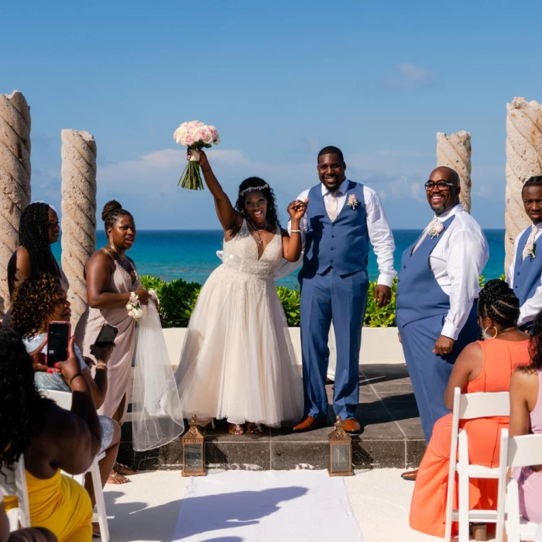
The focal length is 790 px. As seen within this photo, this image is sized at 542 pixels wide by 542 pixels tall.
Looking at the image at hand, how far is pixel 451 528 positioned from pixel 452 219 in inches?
73.4

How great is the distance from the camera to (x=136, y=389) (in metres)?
5.54

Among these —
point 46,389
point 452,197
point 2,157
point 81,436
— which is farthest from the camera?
point 2,157

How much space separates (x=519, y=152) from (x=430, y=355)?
3352mm

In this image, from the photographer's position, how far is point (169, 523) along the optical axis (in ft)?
15.1

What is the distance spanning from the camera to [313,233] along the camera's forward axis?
19.0 ft

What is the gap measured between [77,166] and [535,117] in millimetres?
4655

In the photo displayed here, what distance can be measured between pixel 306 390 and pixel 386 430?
0.66 metres

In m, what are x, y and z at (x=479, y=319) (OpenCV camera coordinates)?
(1.10, 0.26, 4.16)

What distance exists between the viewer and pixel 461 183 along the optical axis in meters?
9.13

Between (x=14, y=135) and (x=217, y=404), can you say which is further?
(x=14, y=135)

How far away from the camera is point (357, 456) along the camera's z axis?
219 inches

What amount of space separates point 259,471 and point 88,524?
2332 mm

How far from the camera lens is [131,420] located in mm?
6145

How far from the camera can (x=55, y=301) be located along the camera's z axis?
3.83 meters

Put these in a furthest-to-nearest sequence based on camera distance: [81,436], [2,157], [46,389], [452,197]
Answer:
[2,157] → [452,197] → [46,389] → [81,436]

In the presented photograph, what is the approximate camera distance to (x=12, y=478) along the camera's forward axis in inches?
115

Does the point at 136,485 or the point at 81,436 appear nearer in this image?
the point at 81,436

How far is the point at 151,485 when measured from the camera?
5273 mm

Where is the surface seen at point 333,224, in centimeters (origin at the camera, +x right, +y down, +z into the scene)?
(45, -34, 570)

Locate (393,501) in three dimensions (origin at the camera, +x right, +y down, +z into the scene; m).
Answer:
(0.77, 1.44, 4.93)

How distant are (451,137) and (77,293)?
4.61 metres

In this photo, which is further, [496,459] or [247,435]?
[247,435]
